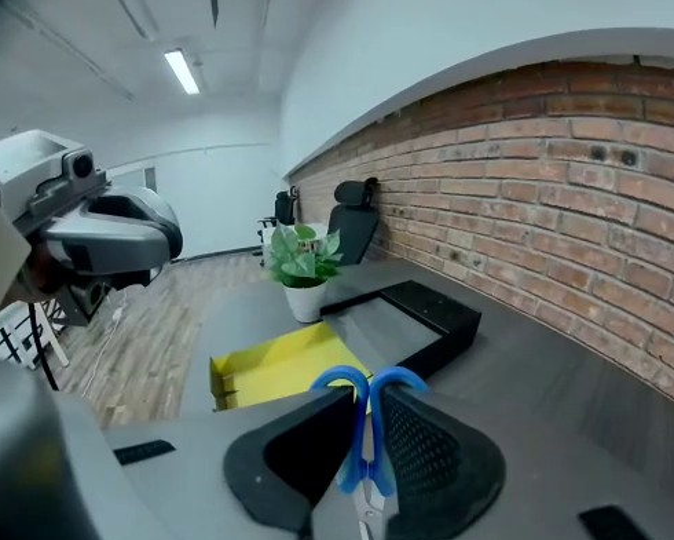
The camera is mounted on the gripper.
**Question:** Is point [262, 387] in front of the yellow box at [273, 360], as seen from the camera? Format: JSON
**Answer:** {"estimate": true}

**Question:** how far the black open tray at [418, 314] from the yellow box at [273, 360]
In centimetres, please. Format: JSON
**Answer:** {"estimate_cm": 28.8}

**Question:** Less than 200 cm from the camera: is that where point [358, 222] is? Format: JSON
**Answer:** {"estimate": true}

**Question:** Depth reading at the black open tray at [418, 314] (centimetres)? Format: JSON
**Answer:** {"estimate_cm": 35.7}

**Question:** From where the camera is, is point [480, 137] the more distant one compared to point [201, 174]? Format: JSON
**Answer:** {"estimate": false}

